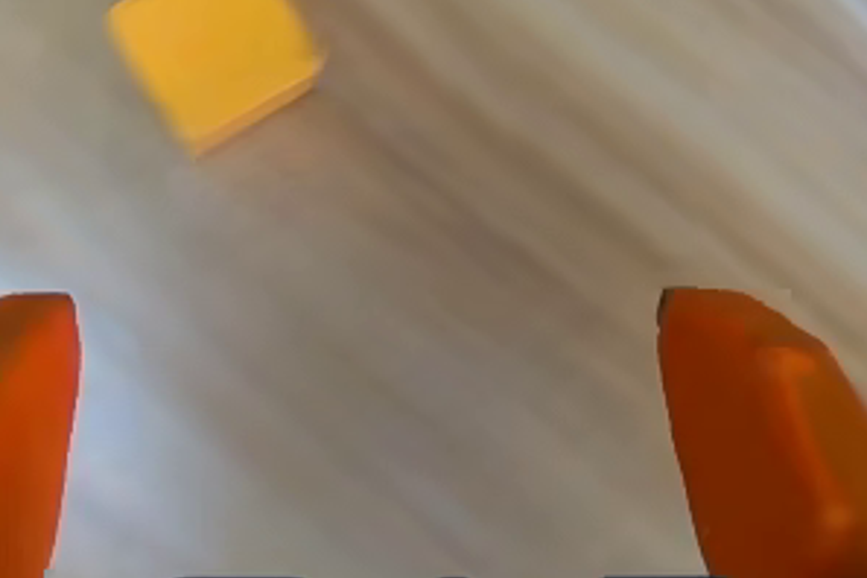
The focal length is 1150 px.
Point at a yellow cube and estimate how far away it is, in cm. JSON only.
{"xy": [217, 42], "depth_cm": 27.6}
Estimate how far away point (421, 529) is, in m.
0.318
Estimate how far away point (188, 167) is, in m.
0.314
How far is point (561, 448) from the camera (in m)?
0.322
